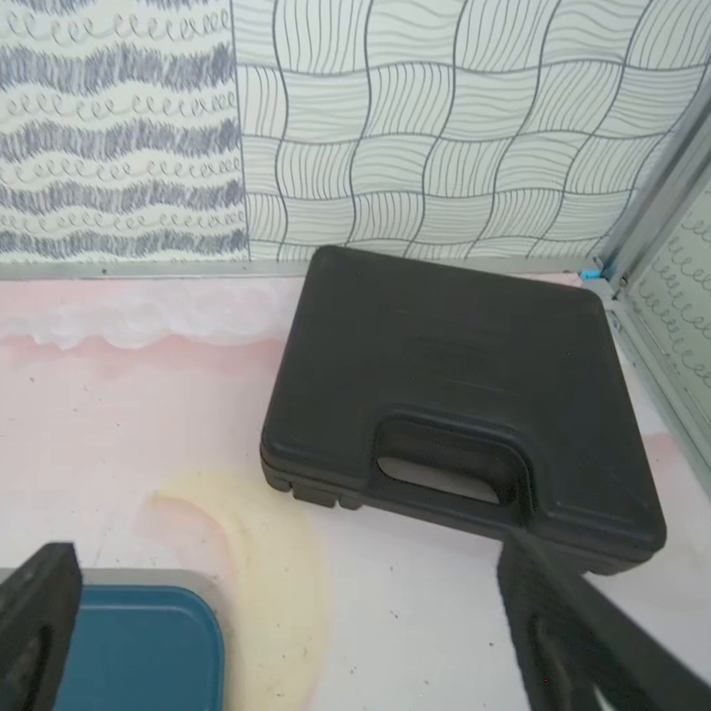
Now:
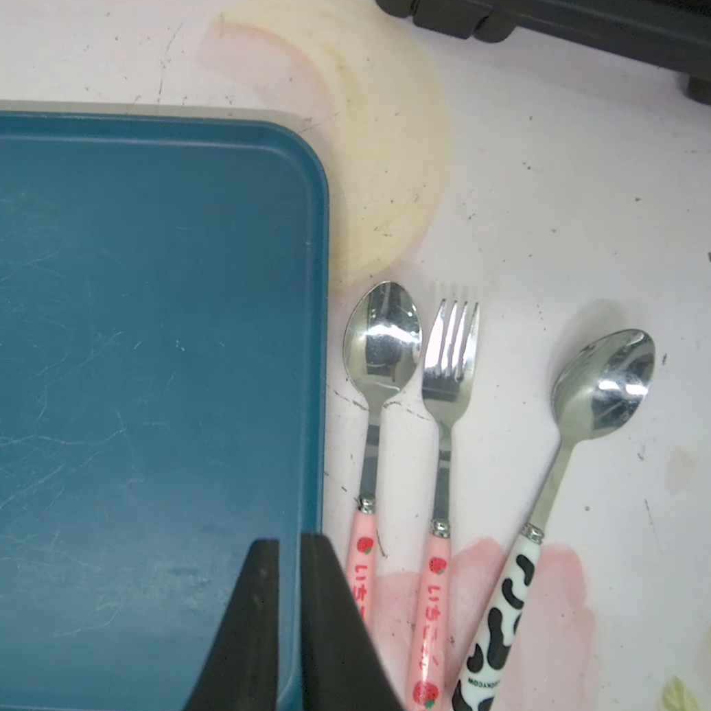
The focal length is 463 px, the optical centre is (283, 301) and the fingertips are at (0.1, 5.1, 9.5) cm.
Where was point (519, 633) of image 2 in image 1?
out of view
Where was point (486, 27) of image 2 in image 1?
[343, 502]
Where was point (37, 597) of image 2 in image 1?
out of view
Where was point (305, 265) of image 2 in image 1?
out of view
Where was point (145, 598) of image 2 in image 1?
out of view
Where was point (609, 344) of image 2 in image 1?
out of view
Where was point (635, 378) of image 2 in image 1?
out of view
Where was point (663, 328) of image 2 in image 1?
out of view
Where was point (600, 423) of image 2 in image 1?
out of view
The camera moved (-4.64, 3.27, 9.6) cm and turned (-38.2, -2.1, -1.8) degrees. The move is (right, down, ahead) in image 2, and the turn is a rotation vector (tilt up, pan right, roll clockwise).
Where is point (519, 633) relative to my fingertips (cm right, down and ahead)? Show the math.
Match in image 1: out of view, so can't triangulate
Depth by eye ≈ 21.5 cm
Right of the camera ≈ 11.0 cm
Down from the camera ≈ 14.4 cm
Offset = (right, down, depth) - fingertips = (11.0, 14.4, 21.5) - (0.1, 5.1, 9.5) = (10.9, 9.3, 12.0) cm
Between the fingers? no
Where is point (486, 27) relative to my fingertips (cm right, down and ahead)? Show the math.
Match in image 1: (343, 502)
Lens distortion: small, but non-square pixels can throw off triangulation
Depth by eye ≈ 22.2 cm
Right of the camera ≈ 9.7 cm
Down from the camera ≈ -12.3 cm
Offset = (right, down, depth) - fingertips = (9.7, -12.3, 22.2) - (0.1, 5.1, 9.5) = (9.6, -17.4, 12.7) cm
Between the fingers? no
